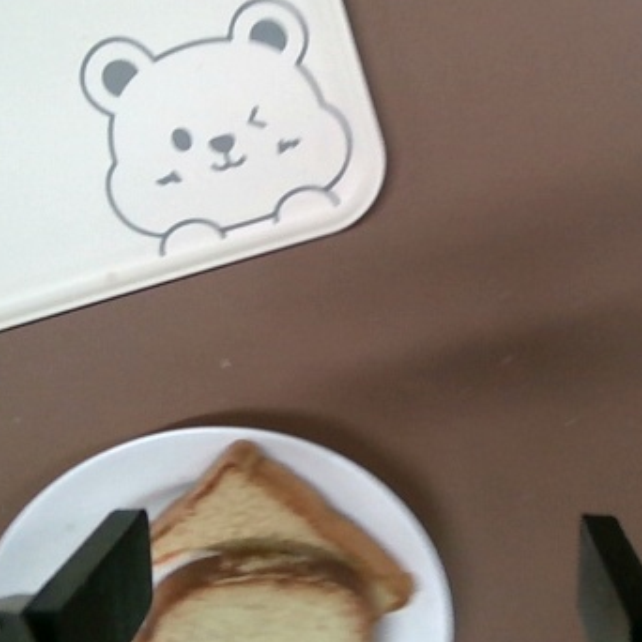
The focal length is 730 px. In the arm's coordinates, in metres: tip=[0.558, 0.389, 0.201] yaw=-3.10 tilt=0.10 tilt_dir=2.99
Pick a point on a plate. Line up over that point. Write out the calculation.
Plate: pixel (427, 605)
Spot straight below the gripper: (355, 333)
Error right in the image ~ 0.031 m
Error up in the image ~ -0.133 m
Image right, in the arm's axes = (cos(yaw), sin(yaw)) = (cos(-3.10), sin(-3.10)) = (-0.999, -0.042)
Image up, in the arm's axes = (-sin(yaw), cos(yaw)) = (0.042, -0.999)
Move = error right * image right + error up * image up = 0.031 * (-0.999, -0.042) + (-0.133) * (0.042, -0.999) = (-0.037, 0.132) m
Target = tip + move = (0.558, 0.389) + (-0.037, 0.132) = (0.521, 0.521) m
Length of the move = sqrt((-0.037)**2 + 0.132**2) = 0.137 m
Lined up to begin with (within 0.02 m)? 0.137 >= 0.02, so no
